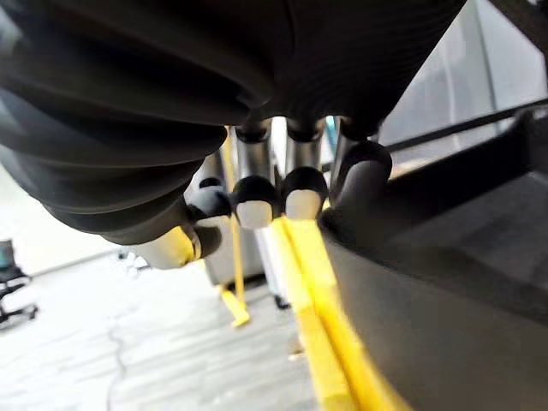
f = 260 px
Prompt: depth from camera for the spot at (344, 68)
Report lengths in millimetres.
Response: Somewhere near 65mm.

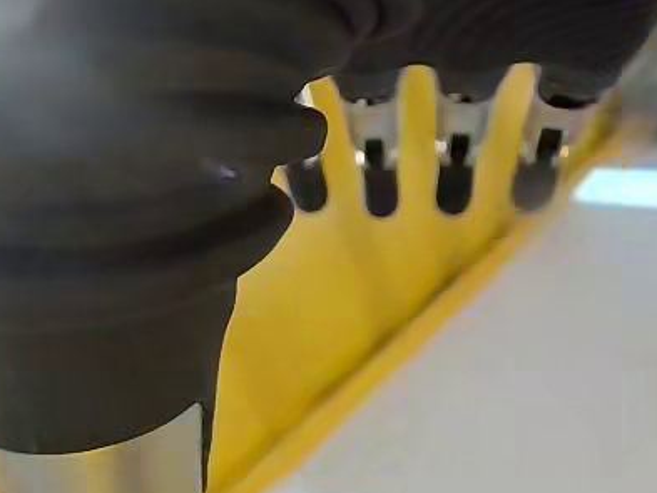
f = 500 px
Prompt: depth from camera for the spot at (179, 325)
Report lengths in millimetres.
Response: Somewhere near 71mm.

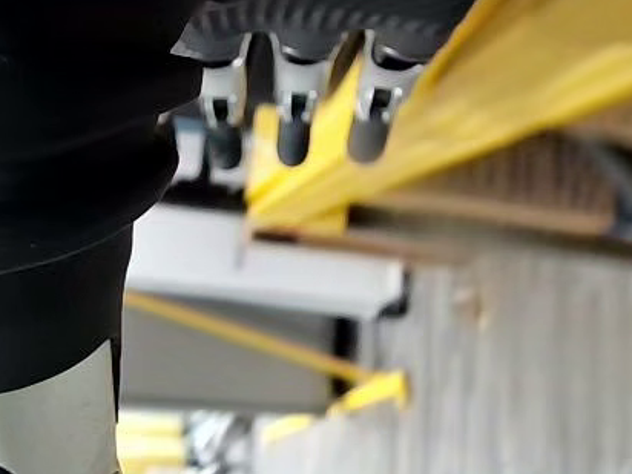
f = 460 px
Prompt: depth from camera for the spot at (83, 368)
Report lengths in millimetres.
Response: Somewhere near 83mm.

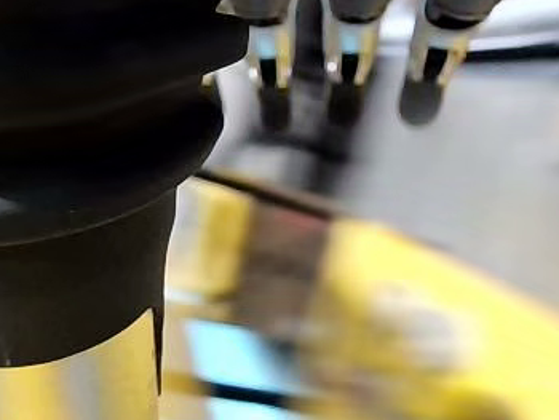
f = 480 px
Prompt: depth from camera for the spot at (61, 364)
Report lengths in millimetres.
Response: Somewhere near 82mm.

